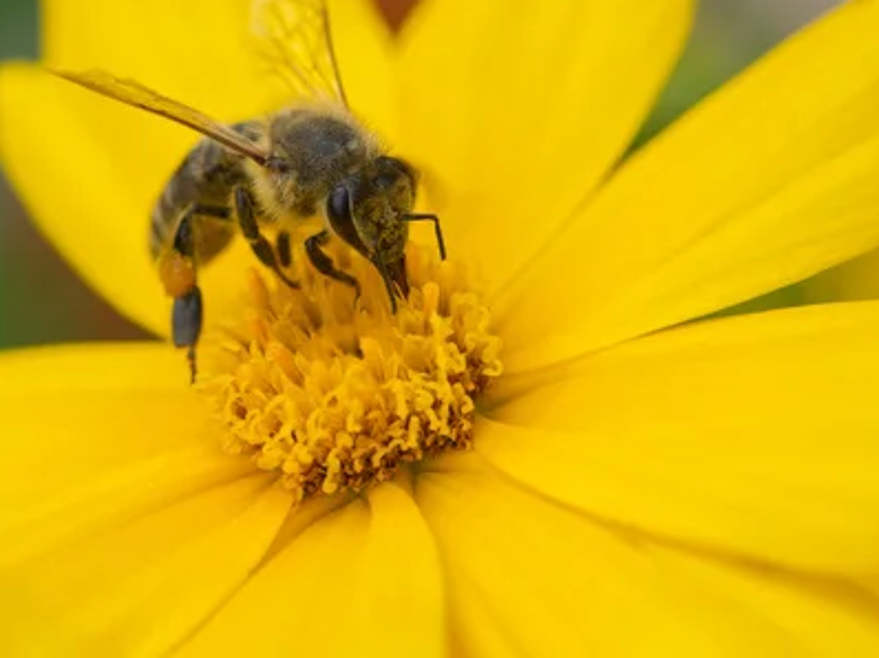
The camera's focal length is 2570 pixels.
i need the depth for the bee at pixel (277,166)
A: 6.3 inches
B: 4.1 inches
C: 2.7 inches
D: 1.7 inches
B
What's the camera depth reading for the flower disc florets?
A: 2.7 inches
B: 4.0 inches
B
Work out how far the spot at pixel (226,500) is from the camera's viewpoint.
A: 4.0 inches
B: 2.6 inches
A
I want to know how far the spot at pixel (506,268) is from the camera.
A: 4.2 inches
B: 2.8 inches
A
Say the depth of the spot at pixel (427,104).
A: 4.4 inches
B: 2.2 inches
C: 1.1 inches
A
If I'm looking through this camera, how far away is the spot at pixel (621,69)?
A: 2.3 inches
B: 4.1 inches
C: 7.5 inches
D: 13.6 inches
B
